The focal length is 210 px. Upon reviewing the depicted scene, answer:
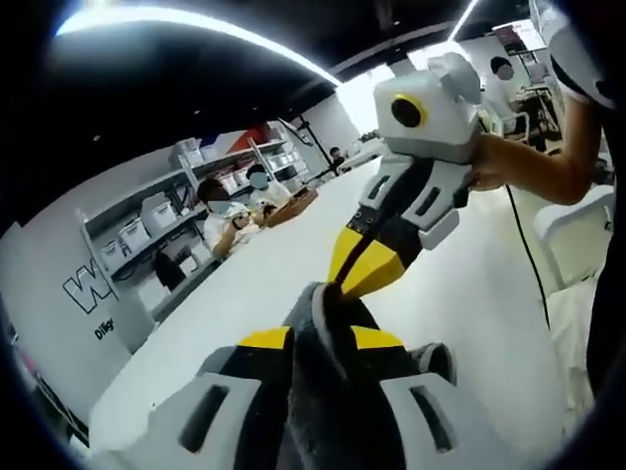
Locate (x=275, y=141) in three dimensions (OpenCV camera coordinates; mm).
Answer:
(-712, -1776, 3677)

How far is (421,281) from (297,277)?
27.6cm

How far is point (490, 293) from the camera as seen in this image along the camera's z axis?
15.3cm

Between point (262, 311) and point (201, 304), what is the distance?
1.384 feet

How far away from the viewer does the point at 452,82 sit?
0.09m

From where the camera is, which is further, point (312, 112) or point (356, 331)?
point (312, 112)

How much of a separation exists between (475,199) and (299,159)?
431.5 cm

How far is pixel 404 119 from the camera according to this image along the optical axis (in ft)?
0.39

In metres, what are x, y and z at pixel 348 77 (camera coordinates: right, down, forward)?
(0.795, -3.664, 3.852)

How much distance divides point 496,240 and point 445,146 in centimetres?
19.1

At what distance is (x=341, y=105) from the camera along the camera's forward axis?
422.7 cm

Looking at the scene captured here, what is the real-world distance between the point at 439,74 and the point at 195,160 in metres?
2.83

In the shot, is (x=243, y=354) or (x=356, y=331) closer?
(x=243, y=354)

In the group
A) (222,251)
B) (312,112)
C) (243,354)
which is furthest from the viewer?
(312,112)

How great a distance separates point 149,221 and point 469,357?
2.55m

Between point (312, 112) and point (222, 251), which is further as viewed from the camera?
point (312, 112)

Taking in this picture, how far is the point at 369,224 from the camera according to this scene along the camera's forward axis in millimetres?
142

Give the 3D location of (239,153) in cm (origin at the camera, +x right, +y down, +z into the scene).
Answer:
(-111.6, -122.9, 286.4)

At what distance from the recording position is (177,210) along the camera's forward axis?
245.9 cm

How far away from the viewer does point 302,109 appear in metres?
4.47

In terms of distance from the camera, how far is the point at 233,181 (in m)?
2.91

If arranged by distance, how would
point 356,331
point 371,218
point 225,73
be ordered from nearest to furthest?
point 356,331 → point 371,218 → point 225,73

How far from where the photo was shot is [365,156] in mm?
2628
